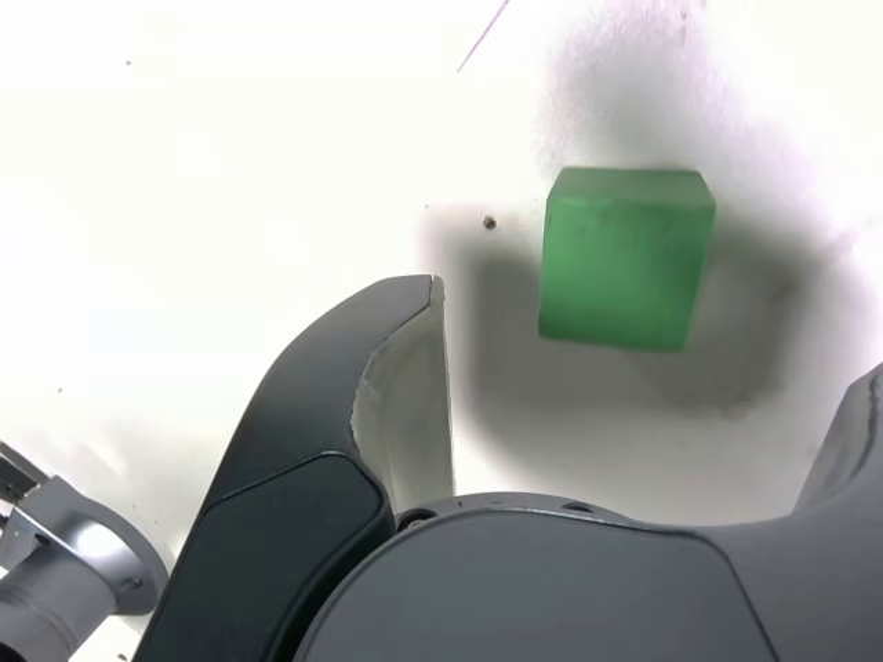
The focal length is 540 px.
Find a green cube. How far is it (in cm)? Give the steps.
Pixel: (627, 237)
Edges: (542, 250), (703, 264)
Span in the image = √((703 − 542)² + (264 − 250)²) = 162 px
True span ≈ 3.9 cm
Distance = focal length × true span / span in the image = 540 × 3.9 / 162 = 13.0 cm
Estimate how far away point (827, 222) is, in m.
0.153
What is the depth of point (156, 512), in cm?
33.4
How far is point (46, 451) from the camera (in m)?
0.341
